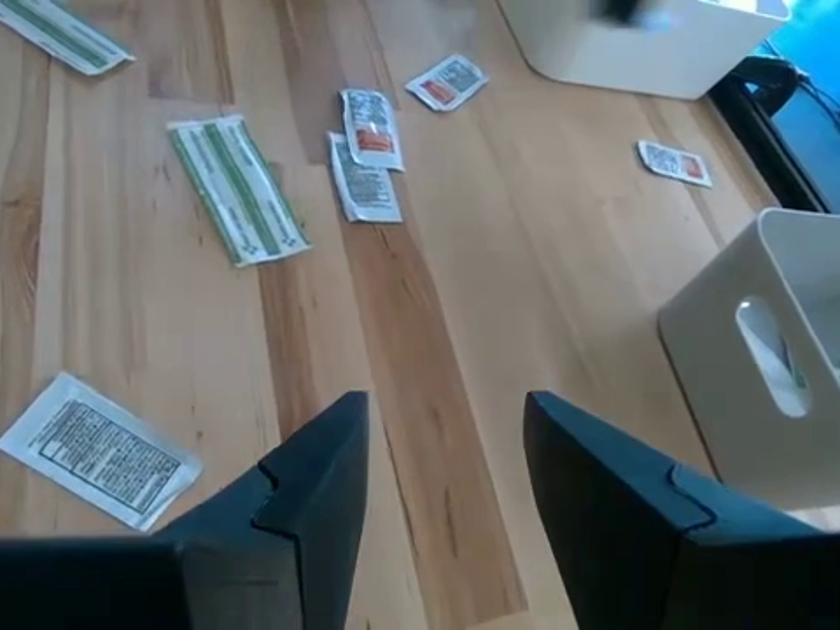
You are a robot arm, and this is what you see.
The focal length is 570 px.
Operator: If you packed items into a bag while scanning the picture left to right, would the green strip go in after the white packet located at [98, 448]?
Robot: Yes.
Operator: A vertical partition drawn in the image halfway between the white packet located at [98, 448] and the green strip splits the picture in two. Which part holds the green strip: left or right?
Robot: Right.
